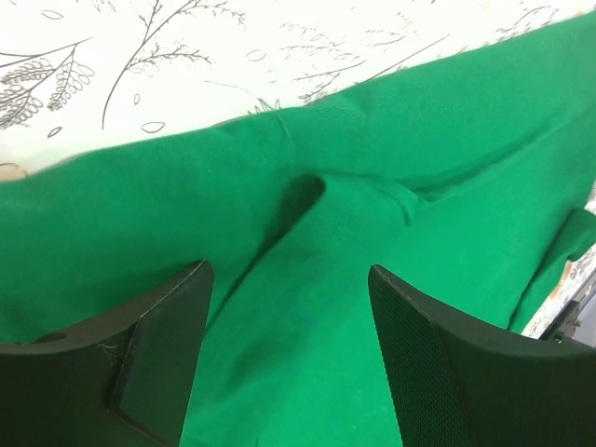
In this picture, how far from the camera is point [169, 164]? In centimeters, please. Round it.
Looks like 13 centimeters.
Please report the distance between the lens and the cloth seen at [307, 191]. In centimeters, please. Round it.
That's 18 centimeters.
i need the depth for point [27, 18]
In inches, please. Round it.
Approximately 4 inches.
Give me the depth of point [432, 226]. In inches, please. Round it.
11 inches.
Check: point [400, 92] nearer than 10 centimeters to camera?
Nope
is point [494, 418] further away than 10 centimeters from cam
Nope
